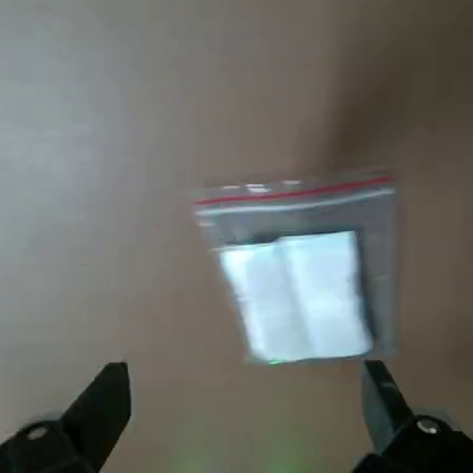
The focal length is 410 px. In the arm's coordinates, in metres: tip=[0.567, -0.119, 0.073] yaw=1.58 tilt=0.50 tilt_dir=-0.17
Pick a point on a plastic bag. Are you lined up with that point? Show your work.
Plastic bag: at (303, 248)
Where the gripper would land: (267, 257)
Error right in the picture ~ 0.019 m
Error up in the picture ~ 0.007 m
Picture right, in the arm's axes = (cos(yaw), sin(yaw)) = (cos(1.58), sin(1.58)) = (-0.009, 1.000)
Picture up, in the arm's axes = (-sin(yaw), cos(yaw)) = (-1.000, -0.009)
Move = error right * picture right + error up * picture up = 0.019 * (-0.009, 1.000) + 0.007 * (-1.000, -0.009) = (-0.007, 0.019) m
Target = tip + move = (0.567, -0.119) + (-0.007, 0.019) = (0.560, -0.100) m
Length of the move = sqrt((-0.007)**2 + 0.019**2) = 0.02025 m
Lined up (within 0.02 m)? 0.02025 >= 0.02, so no
